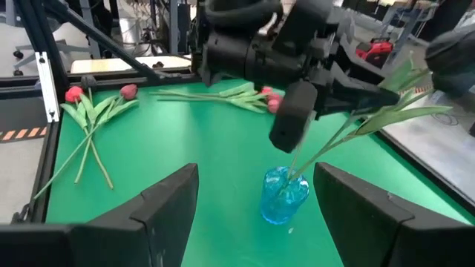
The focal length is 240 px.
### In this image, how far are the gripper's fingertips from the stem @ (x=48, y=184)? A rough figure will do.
430 millimeters

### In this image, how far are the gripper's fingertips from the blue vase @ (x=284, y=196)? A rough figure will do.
256 millimeters

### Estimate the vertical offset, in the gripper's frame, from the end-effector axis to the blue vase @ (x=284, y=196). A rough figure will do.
down 153 millimeters

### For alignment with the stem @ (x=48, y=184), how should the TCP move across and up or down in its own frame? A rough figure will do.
left 320 millimeters, then down 162 millimeters

